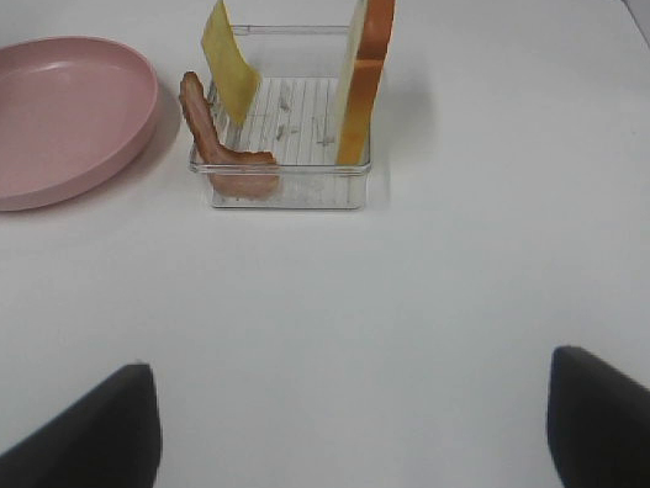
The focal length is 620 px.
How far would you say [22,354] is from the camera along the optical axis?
0.406 meters

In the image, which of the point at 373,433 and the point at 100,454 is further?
the point at 373,433

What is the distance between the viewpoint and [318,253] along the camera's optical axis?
0.451 metres

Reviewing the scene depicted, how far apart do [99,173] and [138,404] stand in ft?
1.329

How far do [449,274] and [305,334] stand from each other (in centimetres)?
11.2

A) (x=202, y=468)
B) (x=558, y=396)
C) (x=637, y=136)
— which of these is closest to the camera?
(x=558, y=396)

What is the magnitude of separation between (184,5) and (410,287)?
436 mm

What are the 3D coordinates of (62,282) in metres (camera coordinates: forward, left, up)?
(0.442, 0.184, -0.027)

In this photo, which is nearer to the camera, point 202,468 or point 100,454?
point 100,454

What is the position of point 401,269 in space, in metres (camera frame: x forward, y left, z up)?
(0.438, -0.055, -0.018)

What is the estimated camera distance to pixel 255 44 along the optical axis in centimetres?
56.9

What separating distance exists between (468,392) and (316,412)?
9.3 centimetres

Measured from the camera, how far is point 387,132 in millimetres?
535

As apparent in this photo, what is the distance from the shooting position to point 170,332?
412 millimetres

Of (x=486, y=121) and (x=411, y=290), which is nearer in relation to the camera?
(x=411, y=290)

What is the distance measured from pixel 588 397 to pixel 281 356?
307 millimetres

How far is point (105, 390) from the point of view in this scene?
10.4 cm

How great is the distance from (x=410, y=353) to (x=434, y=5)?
0.429 meters

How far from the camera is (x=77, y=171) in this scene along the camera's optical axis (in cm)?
50.5

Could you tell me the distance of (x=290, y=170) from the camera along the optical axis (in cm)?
44.7

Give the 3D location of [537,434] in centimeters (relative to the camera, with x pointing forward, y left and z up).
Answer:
(35.7, -12.3, -11.0)

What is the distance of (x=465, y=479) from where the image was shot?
13.45 inches

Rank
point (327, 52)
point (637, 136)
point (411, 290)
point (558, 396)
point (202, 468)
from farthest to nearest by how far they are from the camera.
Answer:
point (327, 52), point (637, 136), point (411, 290), point (202, 468), point (558, 396)
